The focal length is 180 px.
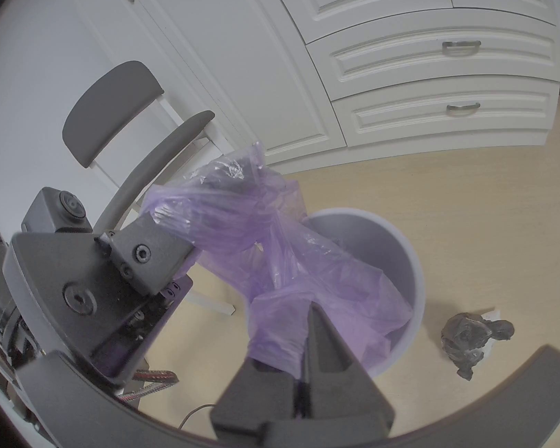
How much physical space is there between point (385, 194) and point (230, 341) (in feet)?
2.153

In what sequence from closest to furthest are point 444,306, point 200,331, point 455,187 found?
point 444,306, point 455,187, point 200,331

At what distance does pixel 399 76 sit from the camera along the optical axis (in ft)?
1.021

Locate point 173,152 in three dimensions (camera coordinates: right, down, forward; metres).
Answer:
(-0.195, -0.125, 0.283)

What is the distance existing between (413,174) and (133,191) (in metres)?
0.723

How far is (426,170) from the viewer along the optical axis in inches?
17.25

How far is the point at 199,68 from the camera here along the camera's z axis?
46.9 centimetres

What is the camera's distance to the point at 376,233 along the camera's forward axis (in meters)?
0.221

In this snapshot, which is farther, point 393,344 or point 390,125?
point 390,125

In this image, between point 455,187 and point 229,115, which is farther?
point 229,115

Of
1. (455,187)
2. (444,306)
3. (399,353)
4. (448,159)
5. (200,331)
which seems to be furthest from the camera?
(200,331)

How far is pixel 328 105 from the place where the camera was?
473mm

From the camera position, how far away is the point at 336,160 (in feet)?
2.166

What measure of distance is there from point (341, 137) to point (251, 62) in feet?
1.278

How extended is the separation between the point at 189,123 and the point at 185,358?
74.6 centimetres

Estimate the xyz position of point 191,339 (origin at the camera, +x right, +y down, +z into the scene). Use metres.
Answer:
(-0.332, 0.428, 0.565)

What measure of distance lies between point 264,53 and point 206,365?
0.973 meters

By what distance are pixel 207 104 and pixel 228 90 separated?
0.133 metres

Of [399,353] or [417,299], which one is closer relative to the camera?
[399,353]

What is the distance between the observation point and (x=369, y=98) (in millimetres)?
405

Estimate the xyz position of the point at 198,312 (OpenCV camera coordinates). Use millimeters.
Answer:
(-320, 341, 629)

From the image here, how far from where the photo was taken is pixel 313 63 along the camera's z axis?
375 millimetres

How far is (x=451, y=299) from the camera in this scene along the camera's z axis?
25.5 centimetres
